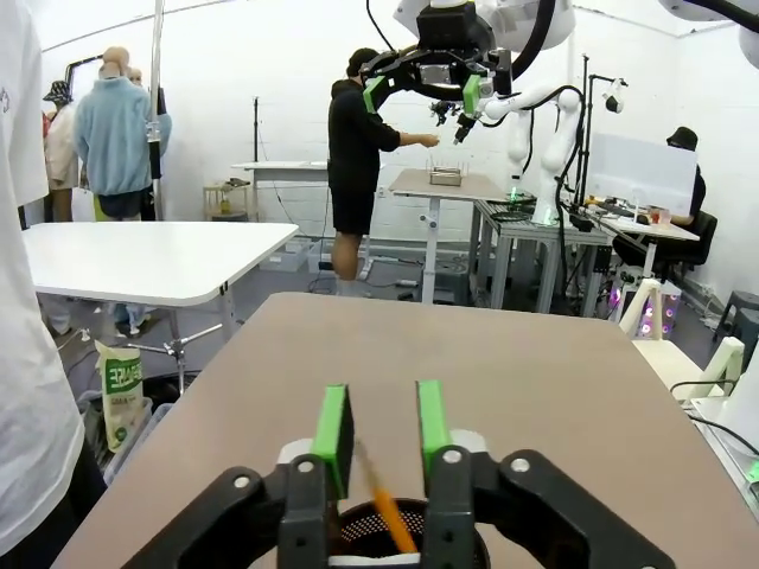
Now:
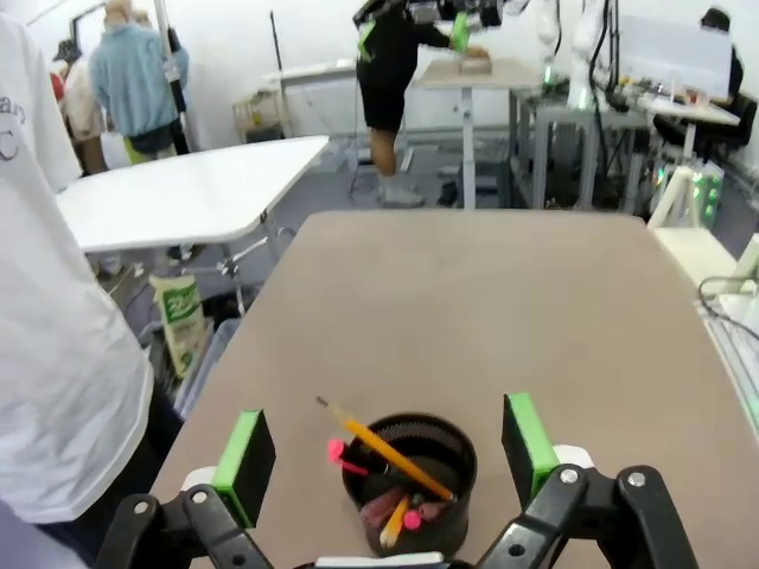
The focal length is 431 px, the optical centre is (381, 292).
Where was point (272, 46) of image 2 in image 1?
[251, 135]
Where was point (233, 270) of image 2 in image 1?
[178, 354]
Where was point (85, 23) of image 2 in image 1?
[81, 71]
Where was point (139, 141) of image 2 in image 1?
[108, 202]
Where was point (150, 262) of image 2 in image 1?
[97, 329]
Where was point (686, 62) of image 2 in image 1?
[652, 181]
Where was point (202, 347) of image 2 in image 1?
[137, 426]
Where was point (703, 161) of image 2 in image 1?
[661, 281]
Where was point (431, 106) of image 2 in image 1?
[395, 217]
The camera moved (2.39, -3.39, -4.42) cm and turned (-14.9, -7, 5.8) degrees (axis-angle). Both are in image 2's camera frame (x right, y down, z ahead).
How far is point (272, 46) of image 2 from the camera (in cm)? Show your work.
In image 1: (251, 135)
Lens distortion: too large to triangulate
Estimated depth ≈ 351.0 cm
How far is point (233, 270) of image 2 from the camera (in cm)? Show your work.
In image 1: (178, 354)
Lens distortion: too large to triangulate
Estimated depth ≈ 204.1 cm
